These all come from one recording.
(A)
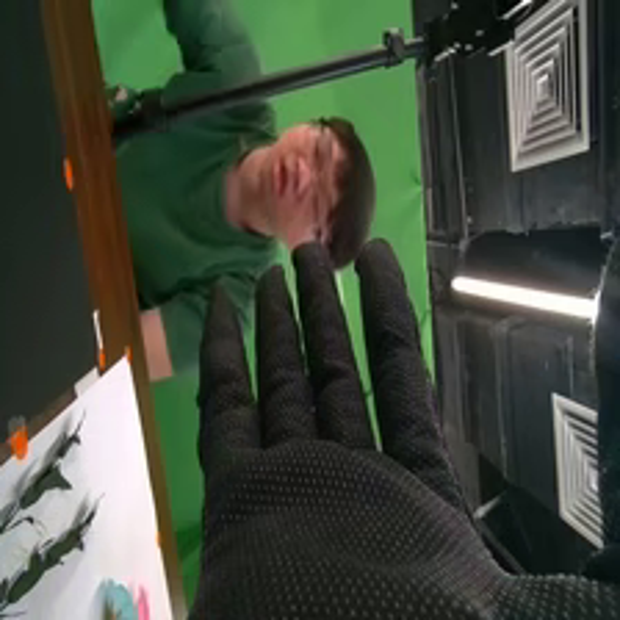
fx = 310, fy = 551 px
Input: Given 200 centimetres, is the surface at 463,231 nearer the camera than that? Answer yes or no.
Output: No.
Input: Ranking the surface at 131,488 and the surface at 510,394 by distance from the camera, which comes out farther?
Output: The surface at 510,394.
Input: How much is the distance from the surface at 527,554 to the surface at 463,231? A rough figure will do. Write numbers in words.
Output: Two hundred six centimetres.
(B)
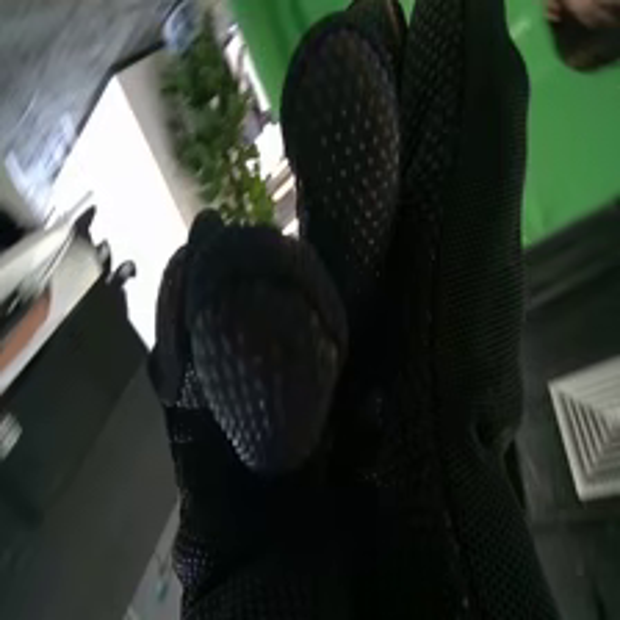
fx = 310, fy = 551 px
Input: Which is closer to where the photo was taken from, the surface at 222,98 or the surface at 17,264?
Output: The surface at 17,264.
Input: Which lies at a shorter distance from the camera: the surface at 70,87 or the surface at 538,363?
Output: The surface at 70,87.
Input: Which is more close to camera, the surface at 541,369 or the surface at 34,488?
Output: The surface at 34,488.
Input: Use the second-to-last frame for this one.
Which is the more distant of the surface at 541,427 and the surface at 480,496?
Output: The surface at 480,496.
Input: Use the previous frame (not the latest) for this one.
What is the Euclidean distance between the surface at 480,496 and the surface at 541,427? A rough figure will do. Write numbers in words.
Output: One hundred twenty-six centimetres.
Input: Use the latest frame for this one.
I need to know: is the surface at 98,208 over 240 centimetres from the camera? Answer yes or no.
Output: Yes.
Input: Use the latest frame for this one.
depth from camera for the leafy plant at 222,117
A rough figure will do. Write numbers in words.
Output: Two hundred eighty-four centimetres.
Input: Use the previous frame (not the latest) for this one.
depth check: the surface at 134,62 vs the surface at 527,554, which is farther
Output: The surface at 527,554.
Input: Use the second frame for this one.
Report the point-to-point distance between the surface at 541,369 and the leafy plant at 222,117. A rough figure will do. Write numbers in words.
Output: Three hundred three centimetres.
